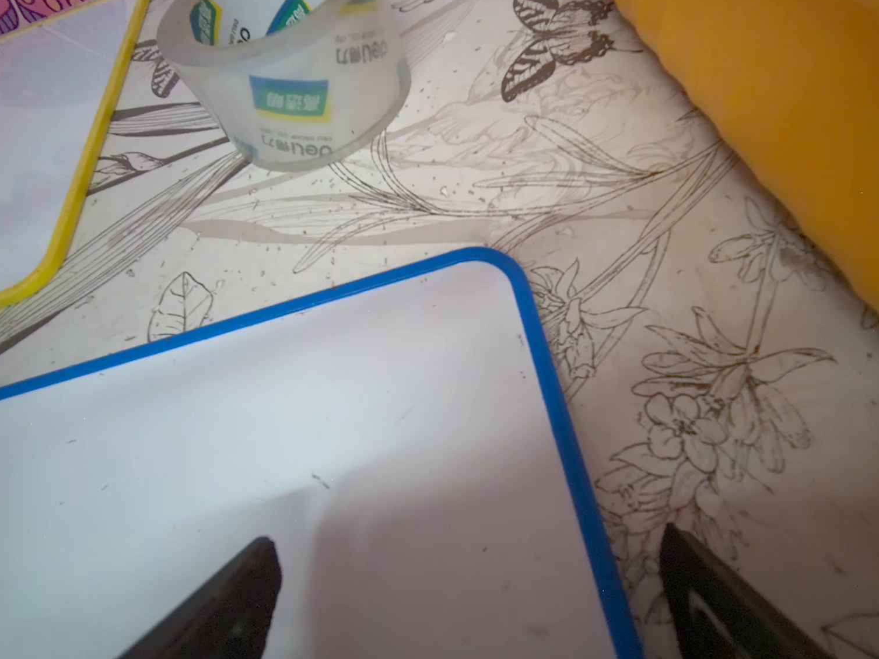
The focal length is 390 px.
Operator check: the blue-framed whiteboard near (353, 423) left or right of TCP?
That's left.
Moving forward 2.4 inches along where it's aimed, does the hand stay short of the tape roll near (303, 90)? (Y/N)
Y
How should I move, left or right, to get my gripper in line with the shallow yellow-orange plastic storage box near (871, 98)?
Looks like right.
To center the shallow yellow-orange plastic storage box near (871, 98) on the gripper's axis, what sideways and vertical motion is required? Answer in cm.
Move 8.5 centimeters right and 9.3 centimeters up.
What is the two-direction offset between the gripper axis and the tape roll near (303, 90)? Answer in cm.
Shift 7.2 centimeters left and 10.0 centimeters up.
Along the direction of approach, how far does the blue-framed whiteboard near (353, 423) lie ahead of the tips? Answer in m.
0.042 meters forward.
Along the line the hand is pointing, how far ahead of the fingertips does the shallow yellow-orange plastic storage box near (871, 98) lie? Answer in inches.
About 1.4 inches along the axis.
